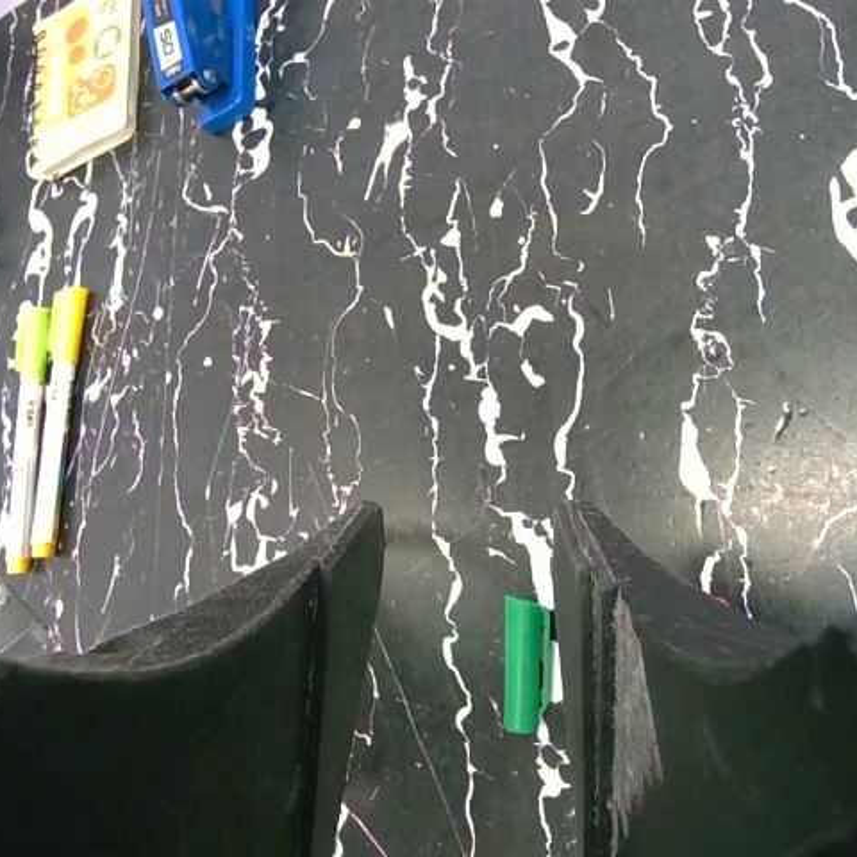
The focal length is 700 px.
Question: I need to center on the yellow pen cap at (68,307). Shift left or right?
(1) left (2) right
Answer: 1

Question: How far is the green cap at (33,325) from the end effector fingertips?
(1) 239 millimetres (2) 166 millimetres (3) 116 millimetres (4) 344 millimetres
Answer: 4

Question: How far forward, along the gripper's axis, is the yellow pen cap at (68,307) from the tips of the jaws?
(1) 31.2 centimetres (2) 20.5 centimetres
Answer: 2

